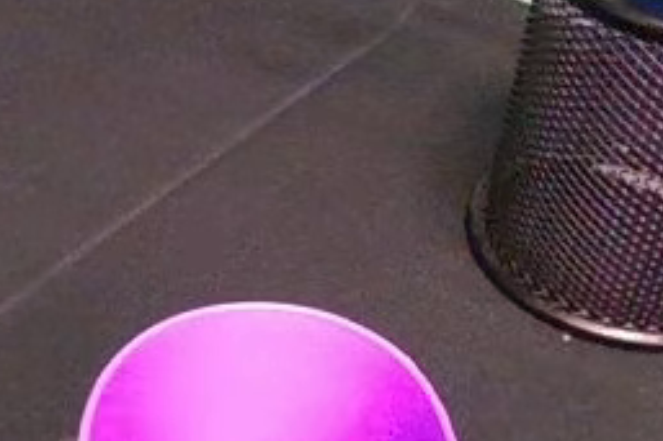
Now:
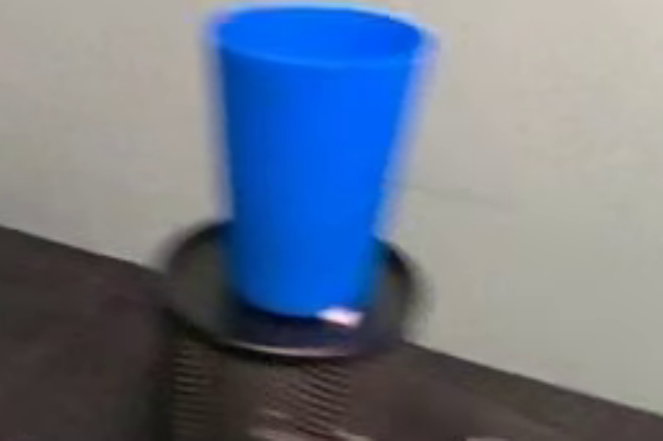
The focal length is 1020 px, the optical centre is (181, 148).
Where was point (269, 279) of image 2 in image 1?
out of view
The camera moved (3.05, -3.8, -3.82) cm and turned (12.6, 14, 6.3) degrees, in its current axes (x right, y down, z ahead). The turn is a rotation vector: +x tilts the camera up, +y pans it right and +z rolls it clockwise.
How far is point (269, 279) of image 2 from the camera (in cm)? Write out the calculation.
Match in image 1: out of view, so can't triangulate
Estimated depth ≈ 29.9 cm
